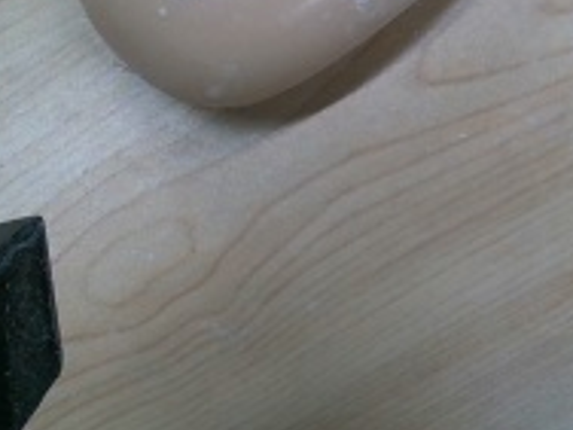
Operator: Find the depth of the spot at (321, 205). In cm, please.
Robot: 13.3 cm
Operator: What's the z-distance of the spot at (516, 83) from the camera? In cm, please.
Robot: 12.9 cm
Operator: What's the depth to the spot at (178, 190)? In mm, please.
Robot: 135 mm
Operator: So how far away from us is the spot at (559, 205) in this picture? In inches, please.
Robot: 5.1 in
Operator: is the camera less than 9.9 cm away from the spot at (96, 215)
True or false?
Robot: false
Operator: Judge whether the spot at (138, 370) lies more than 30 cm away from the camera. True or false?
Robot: false
